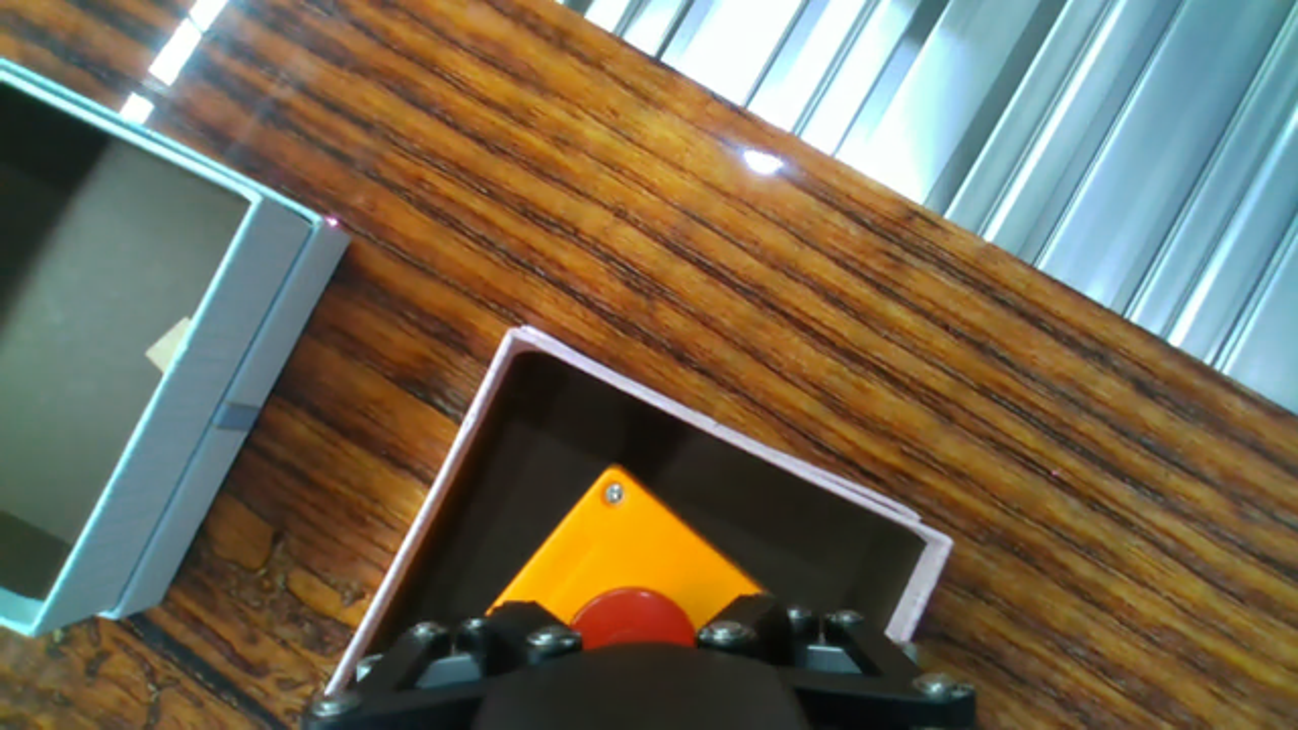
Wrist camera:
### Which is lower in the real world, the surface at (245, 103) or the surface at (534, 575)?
the surface at (245, 103)

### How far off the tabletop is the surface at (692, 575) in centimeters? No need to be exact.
~7 centimeters

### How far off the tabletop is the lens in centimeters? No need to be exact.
~35 centimeters

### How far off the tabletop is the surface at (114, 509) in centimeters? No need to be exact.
~7 centimeters

